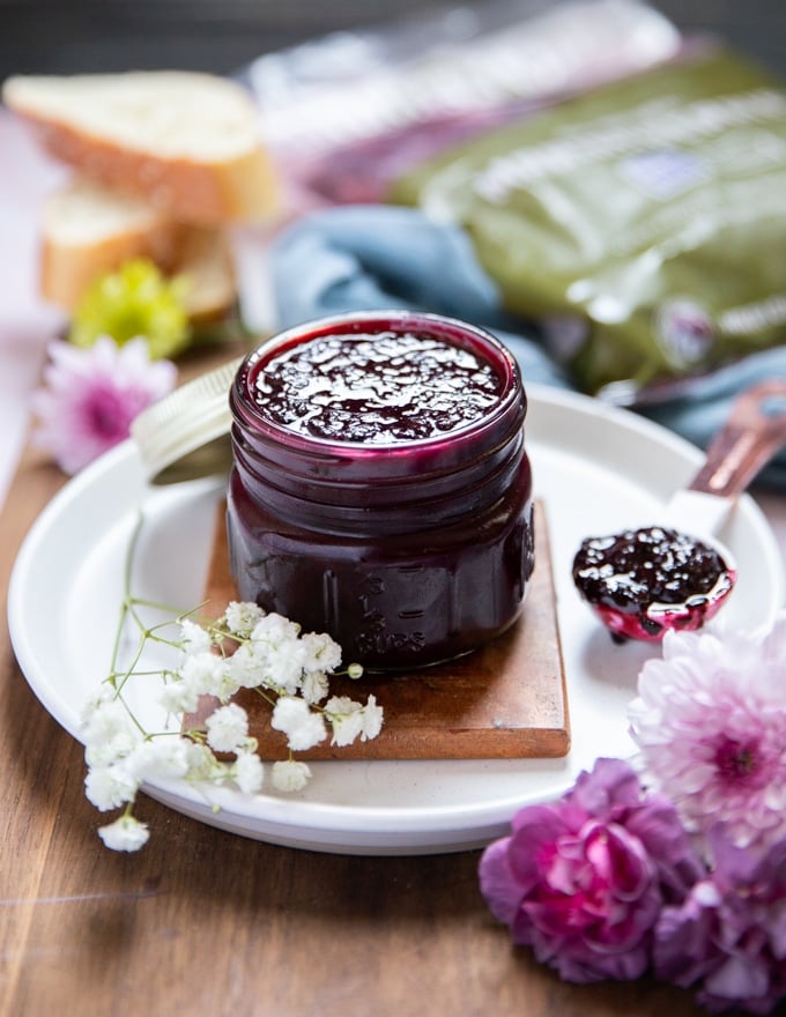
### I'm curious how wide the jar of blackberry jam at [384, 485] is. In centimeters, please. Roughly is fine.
8

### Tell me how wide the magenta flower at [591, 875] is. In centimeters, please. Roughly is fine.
4

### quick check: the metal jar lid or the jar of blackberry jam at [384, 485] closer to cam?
jar of blackberry jam

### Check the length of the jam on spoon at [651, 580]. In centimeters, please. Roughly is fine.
4

